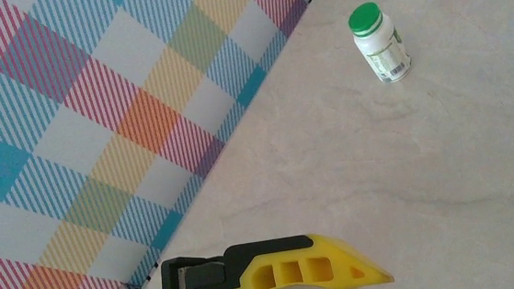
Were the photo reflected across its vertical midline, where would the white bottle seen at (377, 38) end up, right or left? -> left
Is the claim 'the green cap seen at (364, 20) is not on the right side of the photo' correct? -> no
